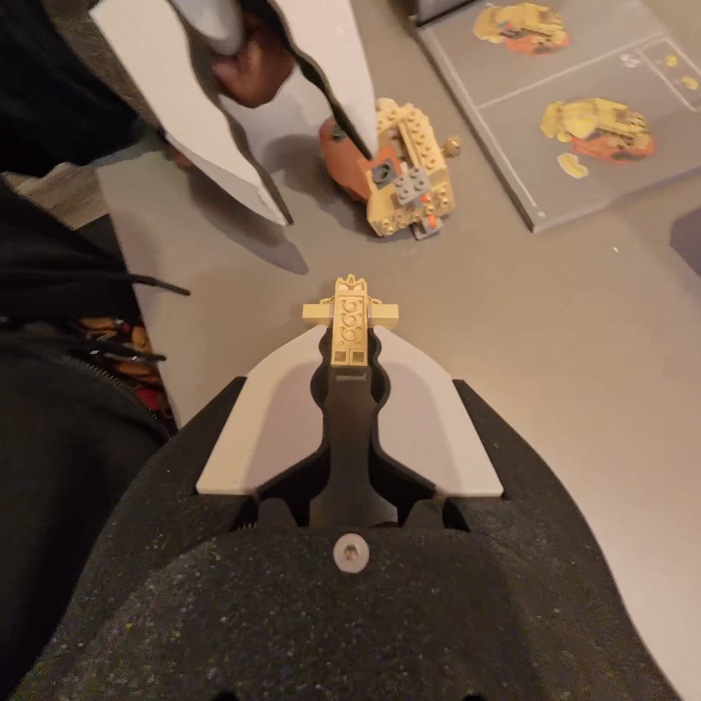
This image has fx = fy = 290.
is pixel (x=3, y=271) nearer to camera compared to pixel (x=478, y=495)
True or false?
False
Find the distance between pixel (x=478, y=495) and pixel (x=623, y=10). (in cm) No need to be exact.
The distance from pixel (x=478, y=495) to pixel (x=623, y=10) is 32 centimeters.
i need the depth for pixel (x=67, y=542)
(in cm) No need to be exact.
In camera coordinates, pixel (x=67, y=542) has a depth of 12 centimeters.
